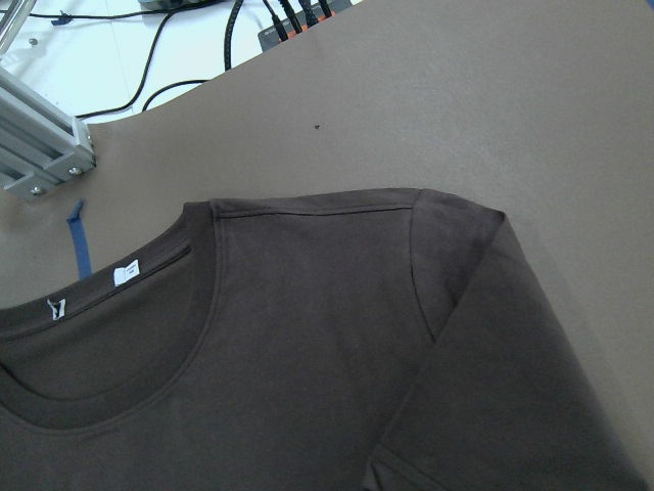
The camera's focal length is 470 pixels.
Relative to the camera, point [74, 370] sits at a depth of 12.1 in.
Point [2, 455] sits 11.8 in from the camera.
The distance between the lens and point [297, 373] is 10.5 in.
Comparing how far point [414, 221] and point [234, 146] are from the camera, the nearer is point [414, 221].
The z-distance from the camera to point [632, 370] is 9.0 in.
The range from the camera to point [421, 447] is 9.4 in.
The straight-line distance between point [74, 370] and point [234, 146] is 7.1 in.
